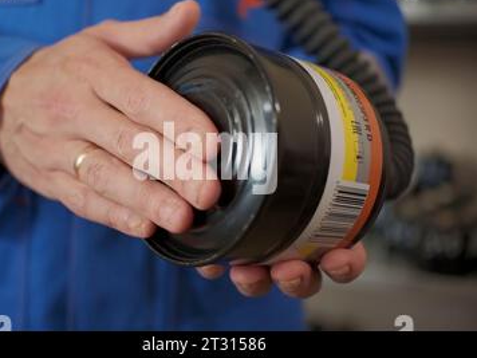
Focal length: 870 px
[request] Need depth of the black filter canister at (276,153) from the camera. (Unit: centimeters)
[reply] 37.4
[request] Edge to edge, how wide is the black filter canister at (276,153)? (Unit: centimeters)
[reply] 11.0
